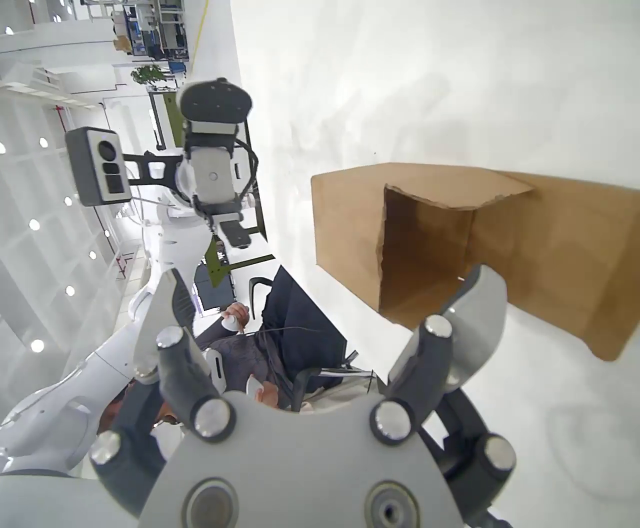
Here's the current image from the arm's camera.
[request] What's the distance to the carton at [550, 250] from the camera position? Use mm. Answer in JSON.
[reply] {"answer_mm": 119}
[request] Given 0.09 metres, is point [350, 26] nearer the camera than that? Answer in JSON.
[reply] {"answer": false}
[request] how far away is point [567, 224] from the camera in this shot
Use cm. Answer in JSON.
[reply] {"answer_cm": 10.9}
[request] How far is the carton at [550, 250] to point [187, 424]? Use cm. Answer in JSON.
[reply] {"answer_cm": 17.8}
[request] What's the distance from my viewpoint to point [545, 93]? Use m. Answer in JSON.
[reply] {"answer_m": 0.108}
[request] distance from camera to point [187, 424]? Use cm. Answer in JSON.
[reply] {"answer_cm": 6.1}
